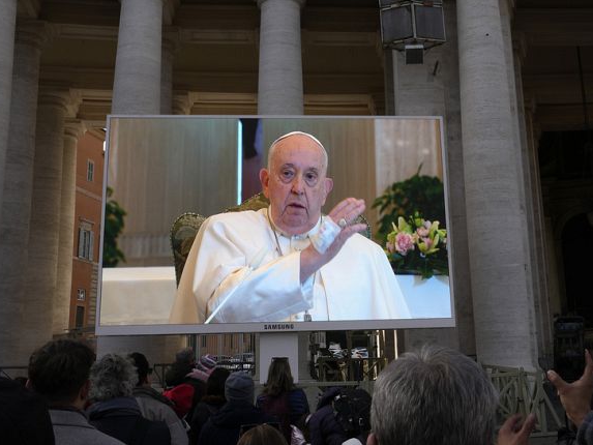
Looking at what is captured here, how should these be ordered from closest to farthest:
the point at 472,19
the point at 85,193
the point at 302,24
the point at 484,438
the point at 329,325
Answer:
the point at 484,438, the point at 329,325, the point at 472,19, the point at 302,24, the point at 85,193

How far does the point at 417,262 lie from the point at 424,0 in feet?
21.0

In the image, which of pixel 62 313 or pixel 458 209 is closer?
pixel 458 209

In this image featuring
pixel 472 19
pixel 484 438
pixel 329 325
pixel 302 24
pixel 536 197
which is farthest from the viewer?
pixel 536 197

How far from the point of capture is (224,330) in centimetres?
1161

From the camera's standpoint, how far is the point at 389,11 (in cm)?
1509

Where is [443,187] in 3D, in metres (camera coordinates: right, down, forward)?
(3.09, -0.72, 13.46)

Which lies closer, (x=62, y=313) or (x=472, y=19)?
(x=472, y=19)

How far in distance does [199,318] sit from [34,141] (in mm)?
11383

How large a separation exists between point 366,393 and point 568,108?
81.5 ft

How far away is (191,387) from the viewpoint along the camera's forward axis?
20.7 feet

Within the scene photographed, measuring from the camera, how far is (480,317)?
46.9 feet

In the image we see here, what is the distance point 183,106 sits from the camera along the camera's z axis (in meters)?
23.1

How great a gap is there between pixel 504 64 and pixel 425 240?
5.46 m

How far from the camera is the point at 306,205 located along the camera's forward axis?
42.0ft

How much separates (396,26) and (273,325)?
25.5ft

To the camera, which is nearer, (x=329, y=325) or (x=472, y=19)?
(x=329, y=325)

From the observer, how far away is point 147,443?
141 inches

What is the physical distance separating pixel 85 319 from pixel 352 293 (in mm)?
31339

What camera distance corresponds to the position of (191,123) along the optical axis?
1326cm

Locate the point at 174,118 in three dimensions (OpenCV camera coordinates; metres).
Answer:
(-2.59, -2.20, 13.21)

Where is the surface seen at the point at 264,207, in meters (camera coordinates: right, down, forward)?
(-0.66, -0.30, 12.83)

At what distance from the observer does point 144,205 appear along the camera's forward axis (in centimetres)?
1286
